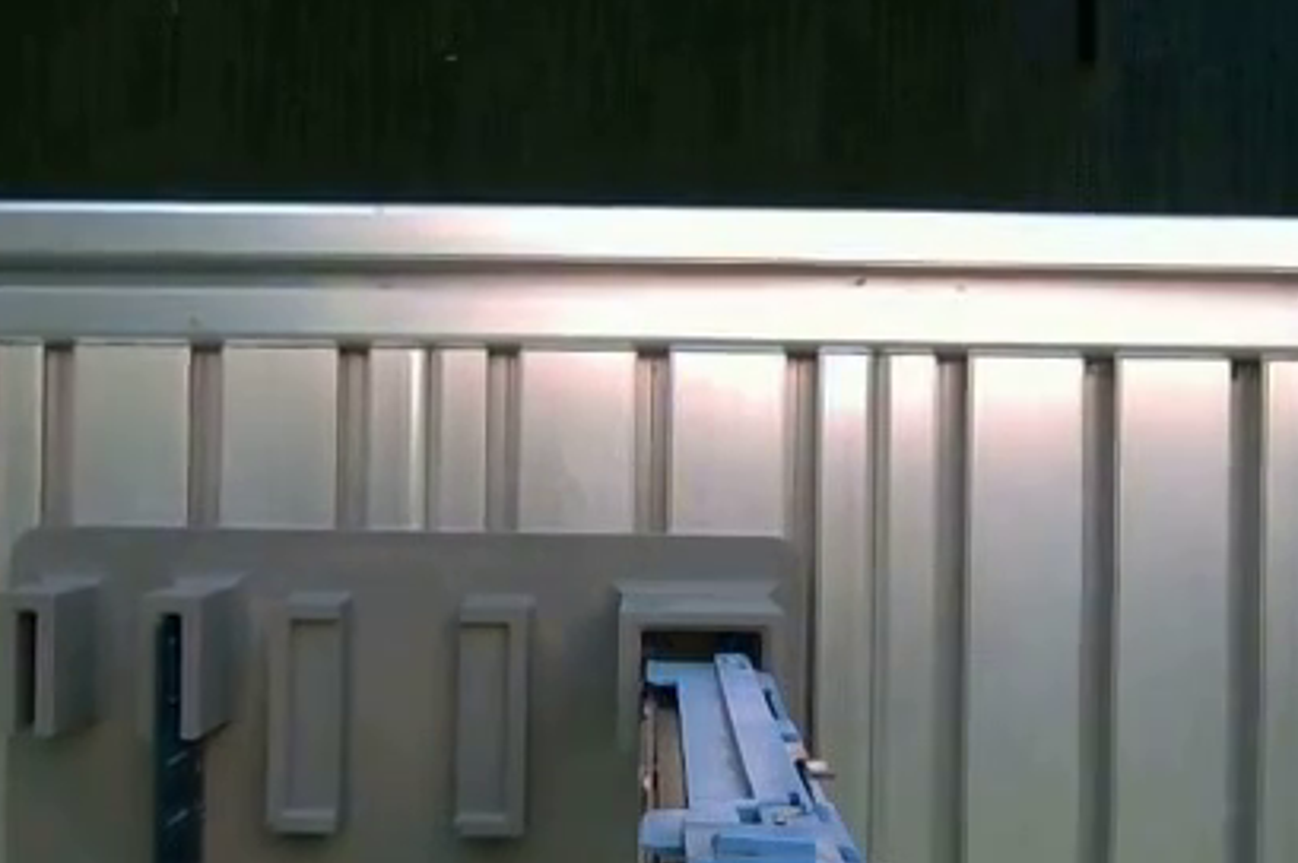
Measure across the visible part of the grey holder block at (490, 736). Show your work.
True size: about 6.0 cm
Endpoints: (488, 836), (495, 599)
Size in the image = sqrt((495 - 488)^2 + (836 - 599)^2) = 237 px
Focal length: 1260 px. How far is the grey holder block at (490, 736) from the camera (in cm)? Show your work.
Depth = focal length * true size / size in the image = 1260 * 6.0 / 237 = 31.9 cm
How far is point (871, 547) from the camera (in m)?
0.334
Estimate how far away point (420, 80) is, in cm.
114.8
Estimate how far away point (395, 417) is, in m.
0.332
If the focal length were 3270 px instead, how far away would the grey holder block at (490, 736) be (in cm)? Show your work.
Depth = focal length * true size / size in the image = 3270 * 6.0 / 237 = 82.8 cm
